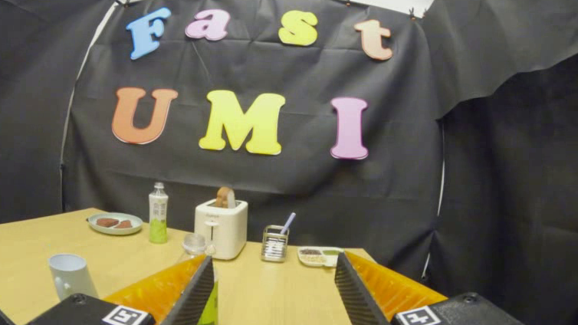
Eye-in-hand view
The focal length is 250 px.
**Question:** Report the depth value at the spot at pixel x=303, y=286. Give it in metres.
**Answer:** 0.509

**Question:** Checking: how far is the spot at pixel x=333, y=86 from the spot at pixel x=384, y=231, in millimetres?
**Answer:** 730

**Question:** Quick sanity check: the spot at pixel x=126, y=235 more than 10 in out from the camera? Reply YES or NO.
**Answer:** YES

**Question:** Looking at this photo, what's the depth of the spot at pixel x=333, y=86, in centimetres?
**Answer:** 100.7

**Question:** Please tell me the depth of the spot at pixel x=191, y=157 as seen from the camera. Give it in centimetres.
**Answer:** 95.4

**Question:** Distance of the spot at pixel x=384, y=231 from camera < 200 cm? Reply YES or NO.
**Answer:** YES

